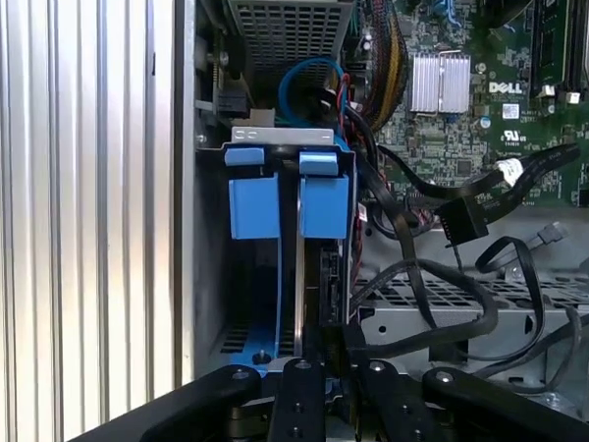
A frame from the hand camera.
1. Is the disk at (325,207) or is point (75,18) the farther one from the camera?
point (75,18)
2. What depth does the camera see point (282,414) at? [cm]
8.4 centimetres
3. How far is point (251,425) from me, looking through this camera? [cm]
10.0 centimetres
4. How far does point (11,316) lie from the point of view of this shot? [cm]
33.3 centimetres
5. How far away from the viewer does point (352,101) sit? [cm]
26.1 centimetres
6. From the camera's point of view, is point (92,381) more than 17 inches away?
no
